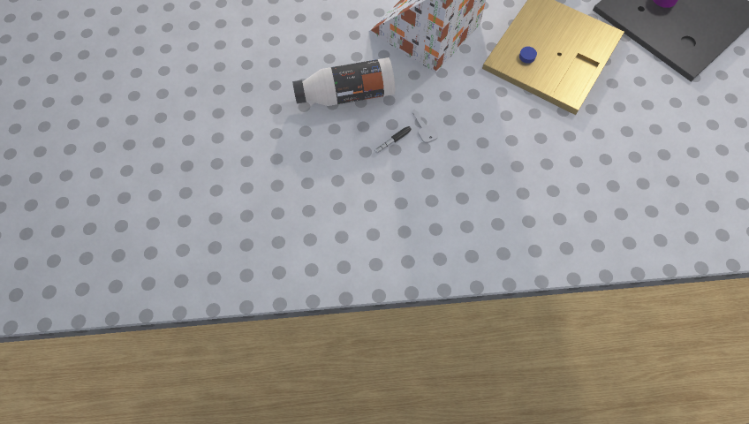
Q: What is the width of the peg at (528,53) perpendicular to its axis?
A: 0.023 m
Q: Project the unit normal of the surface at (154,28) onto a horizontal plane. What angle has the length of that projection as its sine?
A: 0°
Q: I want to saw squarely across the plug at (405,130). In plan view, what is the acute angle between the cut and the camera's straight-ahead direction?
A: 38°
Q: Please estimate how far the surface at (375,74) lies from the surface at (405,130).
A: 0.082 m
